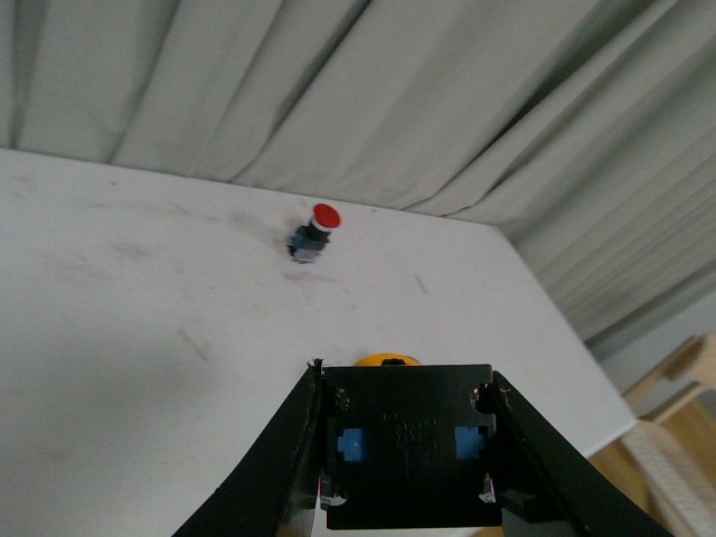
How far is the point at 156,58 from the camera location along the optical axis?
15.75 inches

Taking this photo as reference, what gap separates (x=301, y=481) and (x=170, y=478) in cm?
31.9

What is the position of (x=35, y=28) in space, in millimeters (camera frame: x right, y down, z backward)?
(-254, -193, -347)

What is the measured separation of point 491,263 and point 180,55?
2.208 feet

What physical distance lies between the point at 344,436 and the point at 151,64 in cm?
43.1

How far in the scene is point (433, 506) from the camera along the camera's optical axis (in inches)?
3.17

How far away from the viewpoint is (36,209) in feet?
1.340

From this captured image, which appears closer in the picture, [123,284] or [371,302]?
[123,284]

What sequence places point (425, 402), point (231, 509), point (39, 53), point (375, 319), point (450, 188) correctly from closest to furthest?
point (231, 509)
point (425, 402)
point (39, 53)
point (375, 319)
point (450, 188)

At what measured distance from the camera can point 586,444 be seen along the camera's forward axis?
664 mm

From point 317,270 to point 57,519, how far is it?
0.366 metres

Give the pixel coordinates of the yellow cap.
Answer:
[386, 360]

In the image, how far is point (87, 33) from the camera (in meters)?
0.355

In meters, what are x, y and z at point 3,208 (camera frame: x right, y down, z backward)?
(-0.316, -0.058, -0.392)

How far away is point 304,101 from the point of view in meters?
0.491

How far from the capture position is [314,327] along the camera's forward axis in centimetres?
51.5

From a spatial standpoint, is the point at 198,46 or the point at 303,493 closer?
the point at 303,493

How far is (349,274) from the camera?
1.998 feet
